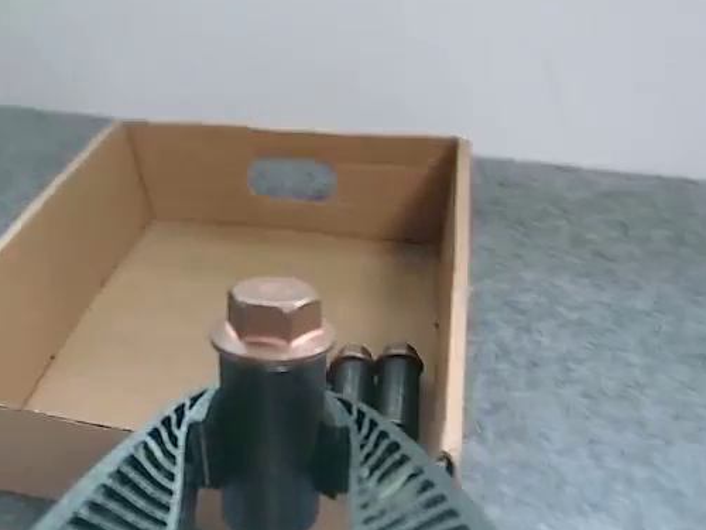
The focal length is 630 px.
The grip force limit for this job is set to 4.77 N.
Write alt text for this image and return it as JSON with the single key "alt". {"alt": "Ribbed gripper fingers holding a dark cylinder with a copper-coloured hex head by an open cardboard box"}
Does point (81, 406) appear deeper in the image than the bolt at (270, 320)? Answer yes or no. yes
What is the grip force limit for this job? 4.77 N
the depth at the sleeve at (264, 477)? 11.2cm
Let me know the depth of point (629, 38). 37.4cm
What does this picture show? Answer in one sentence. It shows a gripper holding a dark cylindrical part with a copper-coloured hex head at an open cardboard box that has similar parts in it.
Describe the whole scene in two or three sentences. A gripper with ribbed grey-green fingers holds a dark cylinder topped with a copper-coloured hex head. Behind it is an open cardboard box with similar dark cylinders standing or lying near its right side. The box rests on a mottled grey surface in front of a plain pale wall.
